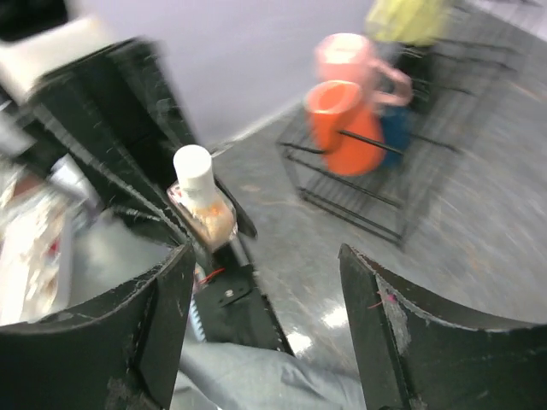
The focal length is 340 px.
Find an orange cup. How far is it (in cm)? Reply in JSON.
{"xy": [335, 106], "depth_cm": 38.7}
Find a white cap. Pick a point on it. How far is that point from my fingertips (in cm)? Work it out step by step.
Where the fingertips would meet: pixel (267, 252), depth ≈ 14.9 cm
White cap: pixel (192, 161), depth ≈ 14.4 cm
Ahead = object depth - fingertip depth = 14.4 - 14.9 = -0.5 cm
Right of the fingertips ≈ -3.2 cm
Down from the fingertips ≈ -4.0 cm
Total distance = sqrt(ahead^2 + right^2 + down^2) = sqrt((-0.5)^2 + (-3.2)^2 + (-4.0)^2) = 5.1 cm
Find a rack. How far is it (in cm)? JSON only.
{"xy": [481, 55], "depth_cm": 67.0}
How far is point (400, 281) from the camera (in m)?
0.100
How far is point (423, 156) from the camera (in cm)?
59.9
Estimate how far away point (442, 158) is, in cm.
58.6
